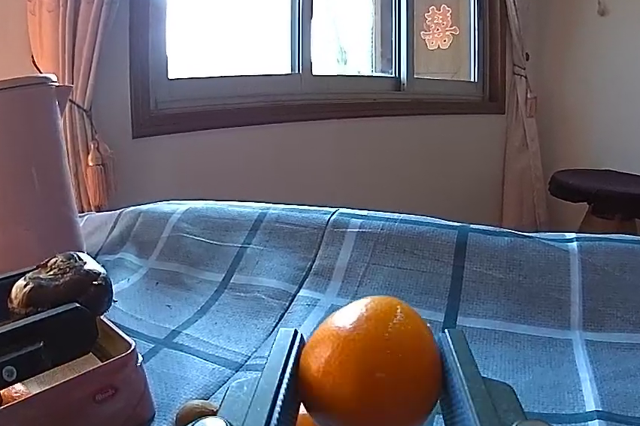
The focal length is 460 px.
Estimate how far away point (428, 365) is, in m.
0.10
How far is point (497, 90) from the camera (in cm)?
224.0
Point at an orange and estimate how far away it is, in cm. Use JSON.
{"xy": [371, 361], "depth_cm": 9.8}
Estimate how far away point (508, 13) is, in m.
2.11
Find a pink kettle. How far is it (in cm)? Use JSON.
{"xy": [20, 201], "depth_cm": 38.3}
